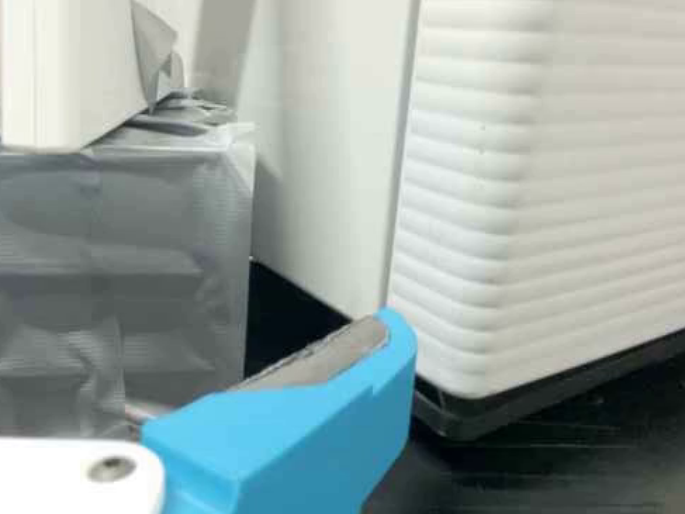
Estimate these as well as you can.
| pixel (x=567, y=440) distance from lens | 10 inches |
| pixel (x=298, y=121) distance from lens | 9 inches |
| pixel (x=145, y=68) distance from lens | 9 inches |
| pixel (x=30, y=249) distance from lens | 7 inches |
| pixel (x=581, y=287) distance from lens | 8 inches |
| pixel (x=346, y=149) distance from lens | 8 inches |
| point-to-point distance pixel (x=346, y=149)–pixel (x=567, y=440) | 5 inches |
